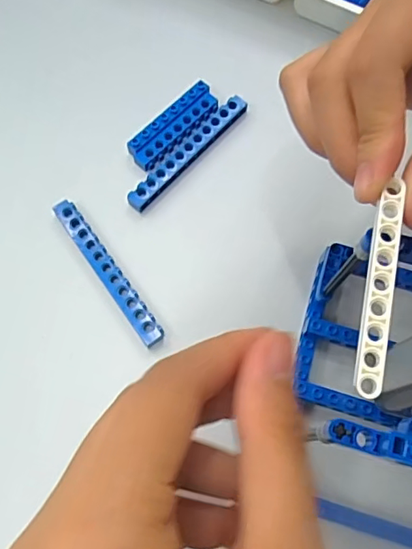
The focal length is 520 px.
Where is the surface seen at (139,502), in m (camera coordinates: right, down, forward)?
(-0.013, 0.046, 0.107)

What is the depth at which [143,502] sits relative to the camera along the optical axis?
108 millimetres

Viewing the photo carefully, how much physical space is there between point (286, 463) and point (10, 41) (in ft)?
1.109

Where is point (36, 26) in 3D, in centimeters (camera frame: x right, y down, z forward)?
(-11.5, -16.9, 35.1)

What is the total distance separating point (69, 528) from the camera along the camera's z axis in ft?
0.338

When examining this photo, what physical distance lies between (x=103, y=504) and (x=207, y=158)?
0.238m

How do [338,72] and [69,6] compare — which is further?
[69,6]

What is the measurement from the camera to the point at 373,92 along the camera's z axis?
166 mm

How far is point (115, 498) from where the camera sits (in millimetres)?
107

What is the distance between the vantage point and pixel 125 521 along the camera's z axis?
10.4 centimetres

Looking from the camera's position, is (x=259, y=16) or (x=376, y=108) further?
(x=259, y=16)

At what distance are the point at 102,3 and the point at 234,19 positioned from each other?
9.1 centimetres

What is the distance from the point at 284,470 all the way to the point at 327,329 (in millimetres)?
142

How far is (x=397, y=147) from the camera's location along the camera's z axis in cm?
16.5

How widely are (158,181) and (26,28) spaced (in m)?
0.155

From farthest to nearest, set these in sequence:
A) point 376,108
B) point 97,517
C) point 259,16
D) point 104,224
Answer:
point 259,16 > point 104,224 > point 376,108 > point 97,517

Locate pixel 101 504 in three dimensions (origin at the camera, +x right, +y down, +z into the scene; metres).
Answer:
(-0.020, 0.045, 0.105)

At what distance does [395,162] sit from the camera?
0.546ft

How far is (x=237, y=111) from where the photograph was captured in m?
0.317

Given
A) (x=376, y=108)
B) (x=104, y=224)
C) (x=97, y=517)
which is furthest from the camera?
(x=104, y=224)

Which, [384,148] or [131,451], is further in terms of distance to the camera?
[384,148]

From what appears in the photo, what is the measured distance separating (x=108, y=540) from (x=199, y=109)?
265mm

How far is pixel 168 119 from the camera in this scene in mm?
310
